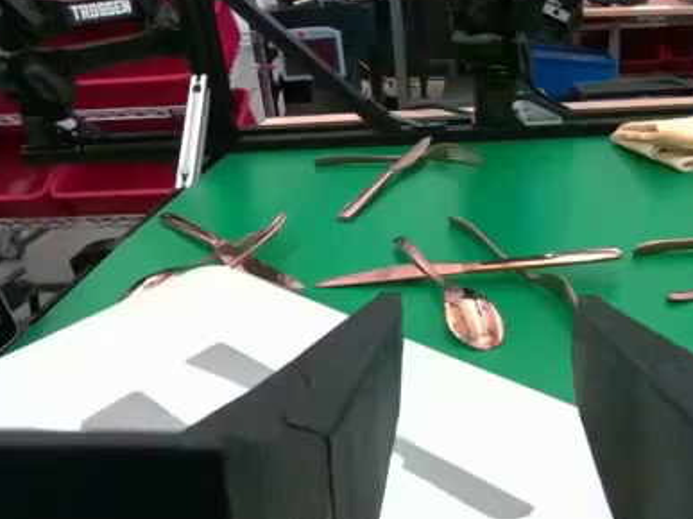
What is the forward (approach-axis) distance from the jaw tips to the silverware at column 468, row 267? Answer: 302 mm from the fingertips.
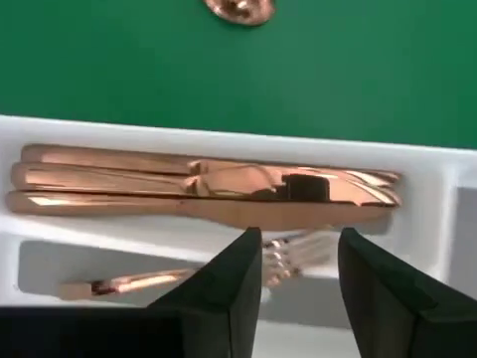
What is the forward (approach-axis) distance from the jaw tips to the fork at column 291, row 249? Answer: 60 mm from the fingertips.
